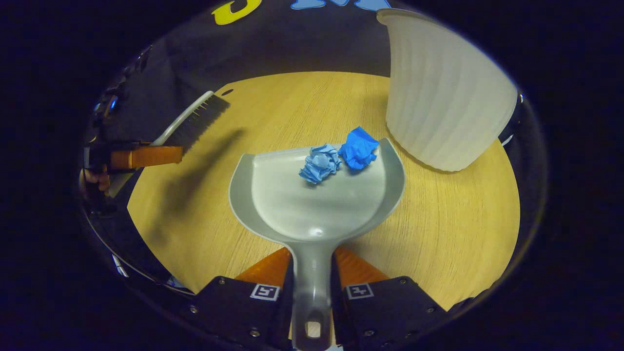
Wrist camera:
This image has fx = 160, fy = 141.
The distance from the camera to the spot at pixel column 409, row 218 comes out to sixteen centimetres.
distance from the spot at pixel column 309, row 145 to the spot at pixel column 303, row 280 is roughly twenty-one centimetres
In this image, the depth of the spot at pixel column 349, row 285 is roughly seven centimetres.
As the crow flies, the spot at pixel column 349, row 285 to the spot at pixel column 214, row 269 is twenty centimetres.
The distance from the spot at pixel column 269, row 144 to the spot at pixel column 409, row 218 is twenty-five centimetres.
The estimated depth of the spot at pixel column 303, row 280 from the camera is nine centimetres.
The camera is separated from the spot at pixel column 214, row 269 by sixteen centimetres.
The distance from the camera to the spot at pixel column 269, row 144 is twenty-six centimetres.
